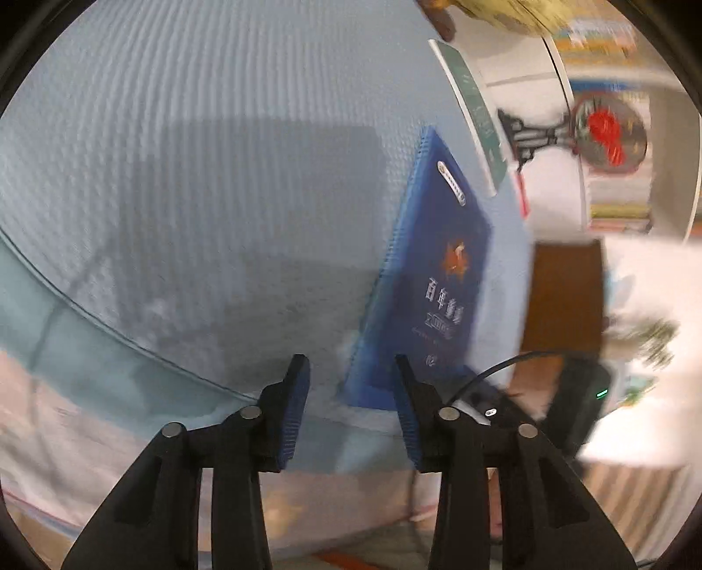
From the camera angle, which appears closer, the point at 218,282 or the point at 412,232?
the point at 218,282

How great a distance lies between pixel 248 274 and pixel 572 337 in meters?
0.744

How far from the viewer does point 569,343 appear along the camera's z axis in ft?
1.651

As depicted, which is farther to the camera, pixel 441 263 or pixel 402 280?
pixel 441 263

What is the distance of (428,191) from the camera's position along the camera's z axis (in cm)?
17.7

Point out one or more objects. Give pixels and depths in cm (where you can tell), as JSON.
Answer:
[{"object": "green book", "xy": [474, 113], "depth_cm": 25.2}, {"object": "green light", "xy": [602, 393]}]

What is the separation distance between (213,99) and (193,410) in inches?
4.82

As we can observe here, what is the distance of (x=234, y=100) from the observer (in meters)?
0.082

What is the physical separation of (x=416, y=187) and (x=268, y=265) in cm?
11.6

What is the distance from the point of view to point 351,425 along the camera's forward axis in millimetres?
148

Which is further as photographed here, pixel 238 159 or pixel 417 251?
pixel 417 251

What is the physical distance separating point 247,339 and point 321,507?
134 millimetres

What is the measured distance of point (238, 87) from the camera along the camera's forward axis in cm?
8.1

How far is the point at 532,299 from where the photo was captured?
0.639 metres

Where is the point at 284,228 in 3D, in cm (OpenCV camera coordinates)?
(-2.6, -2.7, 10.8)

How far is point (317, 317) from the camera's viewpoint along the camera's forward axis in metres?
0.124

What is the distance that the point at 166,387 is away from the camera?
0.255 ft

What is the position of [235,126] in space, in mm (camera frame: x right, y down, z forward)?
(-44, -66, 85)
